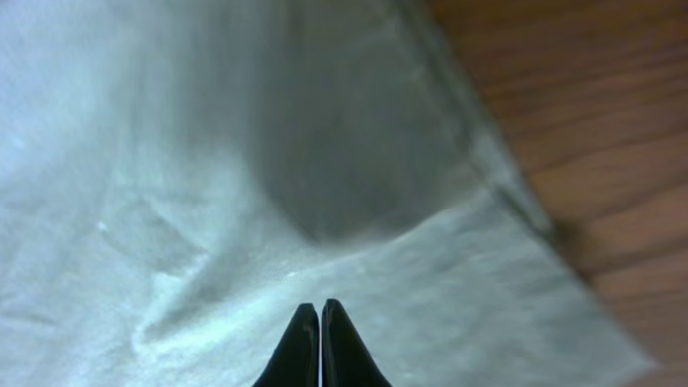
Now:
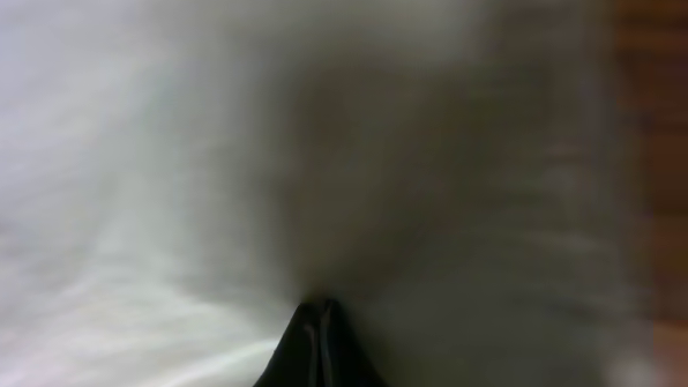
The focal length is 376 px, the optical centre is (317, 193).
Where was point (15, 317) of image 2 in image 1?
out of view
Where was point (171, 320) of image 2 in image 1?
[12, 386]
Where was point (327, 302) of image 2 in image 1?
on the gripper
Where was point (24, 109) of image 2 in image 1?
out of view
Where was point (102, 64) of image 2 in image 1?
out of view
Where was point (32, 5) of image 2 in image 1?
out of view
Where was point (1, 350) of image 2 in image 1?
out of view
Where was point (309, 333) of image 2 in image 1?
on the gripper
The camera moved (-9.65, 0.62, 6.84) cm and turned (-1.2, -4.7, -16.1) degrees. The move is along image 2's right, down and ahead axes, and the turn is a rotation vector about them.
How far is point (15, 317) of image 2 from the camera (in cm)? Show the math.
Match in image 1: out of view, so can't triangulate
Estimated depth ~ 11.6 cm
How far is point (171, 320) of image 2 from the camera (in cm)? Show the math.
Match in image 1: (12, 386)
Lens distortion: small
Corrected for the turn = (12, 386) rotated by (1.2, 4.7, 16.1) degrees = (25, 283)
Parallax in x = 25 - 171 = -146 px
Pixels from centre = 25 - 317 = -292 px
Depth = (focal length * move right - pixels from centre * move ahead) / parallax = (376 * (-9.65) - (-292) * 6.84) / (-146) = (-3628.4 - (-1997.28)) / (-146) = -1631.12 / (-146) = 11.2 cm
